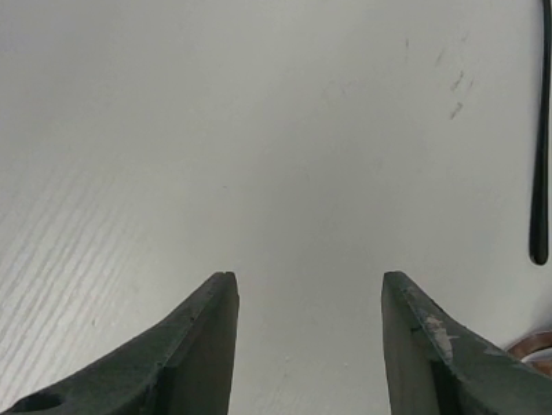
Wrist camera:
Question: Depth estimate for point column 328, row 379, please. No need to be exact. Spell it out.
Answer: Twenty-nine centimetres

Question: How far off is point column 368, row 211 from whoever took this picture? No need to be exact. Spell it out.
Answer: Thirty centimetres

Question: Where along the depth axis is point column 402, row 22, counting from the camera? No need to be exact. Spell it out.
Answer: Thirty centimetres

